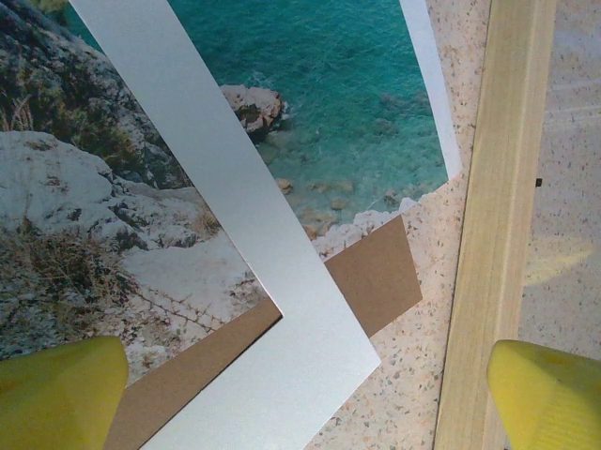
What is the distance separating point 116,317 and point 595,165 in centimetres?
32.9

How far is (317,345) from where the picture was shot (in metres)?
0.146

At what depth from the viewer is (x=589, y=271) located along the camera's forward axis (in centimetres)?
27.1

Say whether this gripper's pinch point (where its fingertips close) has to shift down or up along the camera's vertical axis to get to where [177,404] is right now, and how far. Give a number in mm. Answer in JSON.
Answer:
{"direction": "down", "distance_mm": 25}

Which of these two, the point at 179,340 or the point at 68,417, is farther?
the point at 179,340

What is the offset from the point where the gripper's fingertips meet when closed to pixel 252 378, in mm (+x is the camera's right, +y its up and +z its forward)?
(-19, -22, 39)

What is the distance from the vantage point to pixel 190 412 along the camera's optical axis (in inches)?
4.77

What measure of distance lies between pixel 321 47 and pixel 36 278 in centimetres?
12.4

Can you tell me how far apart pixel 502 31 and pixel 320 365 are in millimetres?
193

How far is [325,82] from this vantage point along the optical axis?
0.144m

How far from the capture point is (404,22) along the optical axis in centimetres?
16.5

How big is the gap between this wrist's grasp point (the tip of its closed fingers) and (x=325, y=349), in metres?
0.058

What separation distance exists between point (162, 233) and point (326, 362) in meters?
0.083

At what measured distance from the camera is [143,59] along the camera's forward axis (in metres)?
0.110

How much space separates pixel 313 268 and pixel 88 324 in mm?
78

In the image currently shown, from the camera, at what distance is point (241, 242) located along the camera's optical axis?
0.128 meters

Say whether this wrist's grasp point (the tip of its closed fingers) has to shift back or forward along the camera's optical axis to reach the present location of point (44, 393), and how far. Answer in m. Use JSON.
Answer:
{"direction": "back", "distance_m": 0.027}

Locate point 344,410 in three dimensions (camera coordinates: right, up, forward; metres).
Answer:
(0.019, -0.080, 0.157)

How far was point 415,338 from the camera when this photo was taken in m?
0.178

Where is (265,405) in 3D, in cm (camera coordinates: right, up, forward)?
(-1.3, -6.8, 13.6)

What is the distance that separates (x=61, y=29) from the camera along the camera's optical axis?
0.099 m

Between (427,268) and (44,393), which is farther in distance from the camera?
(427,268)

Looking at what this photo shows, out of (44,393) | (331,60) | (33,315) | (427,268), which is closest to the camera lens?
(44,393)

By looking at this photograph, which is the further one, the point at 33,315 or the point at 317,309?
the point at 317,309

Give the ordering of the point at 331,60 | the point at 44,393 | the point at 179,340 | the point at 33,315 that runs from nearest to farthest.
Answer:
the point at 44,393 < the point at 33,315 < the point at 179,340 < the point at 331,60

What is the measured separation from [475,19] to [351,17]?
89 millimetres

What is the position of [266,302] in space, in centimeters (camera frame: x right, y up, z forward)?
(-1.3, -2.9, 13.4)
